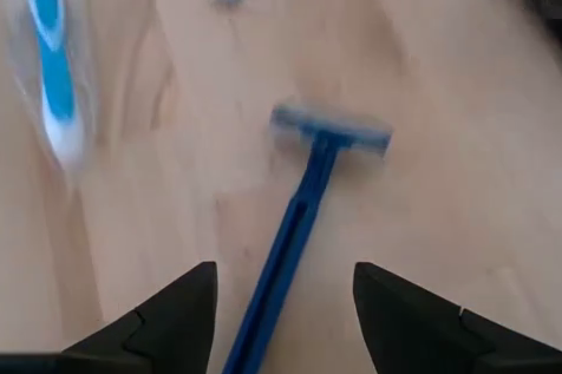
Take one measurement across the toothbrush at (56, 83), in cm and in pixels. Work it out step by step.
Actual size ≈ 1.1 cm
Edges: (42, 85), (72, 81)
Size in the image = √((72 − 42)² + (85 − 81)²) = 30 px
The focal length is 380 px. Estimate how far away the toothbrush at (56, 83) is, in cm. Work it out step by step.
Depth = focal length × actual size ÷ size in the image = 380 × 1.1 ÷ 30 = 13.9 cm
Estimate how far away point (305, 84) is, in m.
0.15
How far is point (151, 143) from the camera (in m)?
0.15
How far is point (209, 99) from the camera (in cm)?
15.1
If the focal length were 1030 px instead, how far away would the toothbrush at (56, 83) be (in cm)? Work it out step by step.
Depth = focal length × actual size ÷ size in the image = 1030 × 1.1 ÷ 30 = 37.8 cm
